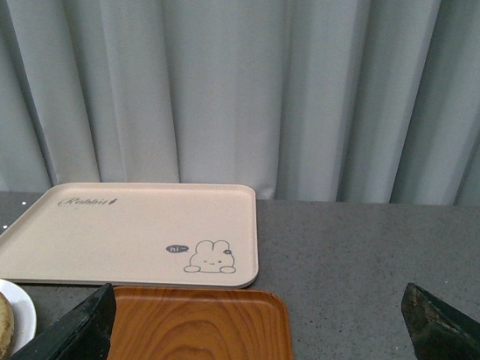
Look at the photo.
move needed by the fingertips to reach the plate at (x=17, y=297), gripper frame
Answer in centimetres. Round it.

Left by 24 centimetres; down by 20 centimetres; forward by 21 centimetres

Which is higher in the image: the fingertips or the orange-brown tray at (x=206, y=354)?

The fingertips

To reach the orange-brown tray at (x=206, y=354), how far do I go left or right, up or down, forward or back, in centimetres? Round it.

Left by 3 centimetres; down by 23 centimetres; forward by 16 centimetres

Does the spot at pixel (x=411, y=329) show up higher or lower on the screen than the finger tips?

Lower

